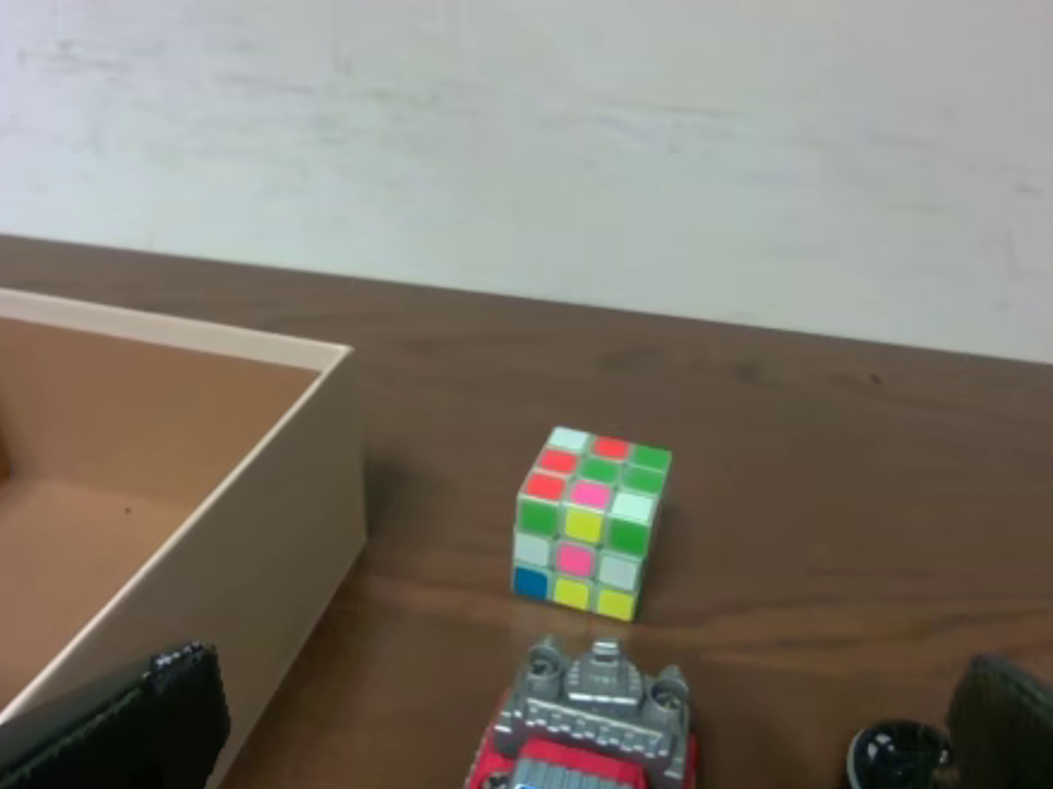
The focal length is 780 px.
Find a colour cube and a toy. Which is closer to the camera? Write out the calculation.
Colour cube: at (588, 502), depth ≈ 31.2 cm
Toy: at (581, 775), depth ≈ 18.1 cm
Comparison: 18.1 < 31.2
Answer: toy
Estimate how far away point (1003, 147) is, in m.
0.529
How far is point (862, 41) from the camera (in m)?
0.504
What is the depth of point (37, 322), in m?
0.325
